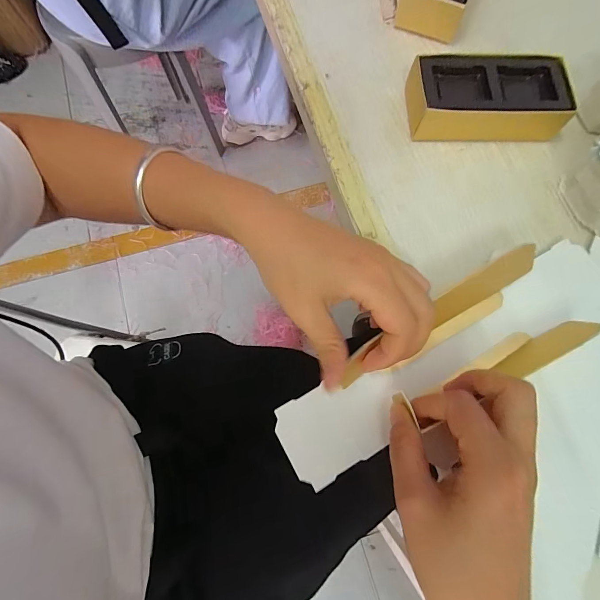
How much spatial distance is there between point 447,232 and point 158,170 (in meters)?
0.209

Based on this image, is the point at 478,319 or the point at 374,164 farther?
the point at 374,164

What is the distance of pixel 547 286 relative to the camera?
0.239 meters

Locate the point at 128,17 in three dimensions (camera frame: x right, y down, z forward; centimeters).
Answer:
(-30.9, -51.0, 61.4)

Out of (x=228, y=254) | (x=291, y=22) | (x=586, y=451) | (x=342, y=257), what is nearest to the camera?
(x=342, y=257)

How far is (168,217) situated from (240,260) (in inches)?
31.32

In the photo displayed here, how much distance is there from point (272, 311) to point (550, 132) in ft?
2.531

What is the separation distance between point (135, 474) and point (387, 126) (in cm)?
36.1

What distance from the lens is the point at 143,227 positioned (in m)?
1.043

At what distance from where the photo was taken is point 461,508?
0.150 meters

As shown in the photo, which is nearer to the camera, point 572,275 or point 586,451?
point 586,451

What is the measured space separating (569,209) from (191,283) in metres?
0.929

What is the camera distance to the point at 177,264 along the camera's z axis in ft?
3.376

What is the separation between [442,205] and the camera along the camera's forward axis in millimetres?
259

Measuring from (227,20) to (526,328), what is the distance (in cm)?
82.4

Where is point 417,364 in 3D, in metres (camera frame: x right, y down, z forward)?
(0.077, 0.043, 0.224)

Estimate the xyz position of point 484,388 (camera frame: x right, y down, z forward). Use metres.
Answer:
(0.101, 0.049, 0.186)

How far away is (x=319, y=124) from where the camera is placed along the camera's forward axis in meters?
0.283

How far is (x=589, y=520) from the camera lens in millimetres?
201

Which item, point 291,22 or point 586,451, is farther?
point 291,22

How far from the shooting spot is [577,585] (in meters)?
0.188

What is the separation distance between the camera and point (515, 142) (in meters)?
0.278

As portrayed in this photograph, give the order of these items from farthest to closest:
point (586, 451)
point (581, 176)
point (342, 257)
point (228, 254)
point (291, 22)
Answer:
point (228, 254), point (291, 22), point (581, 176), point (586, 451), point (342, 257)
